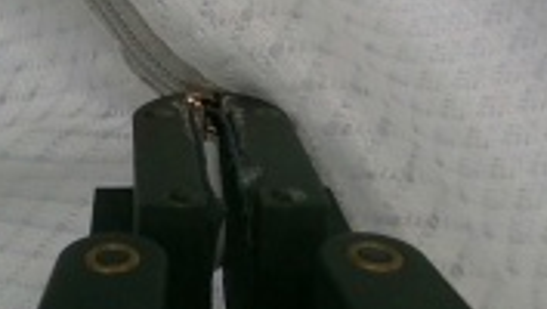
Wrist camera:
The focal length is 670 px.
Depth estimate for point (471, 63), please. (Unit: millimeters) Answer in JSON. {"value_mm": 134}
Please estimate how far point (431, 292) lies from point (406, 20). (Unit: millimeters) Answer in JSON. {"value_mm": 79}
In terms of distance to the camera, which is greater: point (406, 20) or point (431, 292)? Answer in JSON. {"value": "point (406, 20)"}
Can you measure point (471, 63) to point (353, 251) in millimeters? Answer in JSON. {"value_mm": 72}
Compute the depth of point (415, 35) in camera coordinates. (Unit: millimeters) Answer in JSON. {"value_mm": 136}
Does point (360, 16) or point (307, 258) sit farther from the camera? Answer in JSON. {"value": "point (360, 16)"}
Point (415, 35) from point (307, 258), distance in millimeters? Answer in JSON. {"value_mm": 71}
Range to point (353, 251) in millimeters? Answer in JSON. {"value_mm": 75}
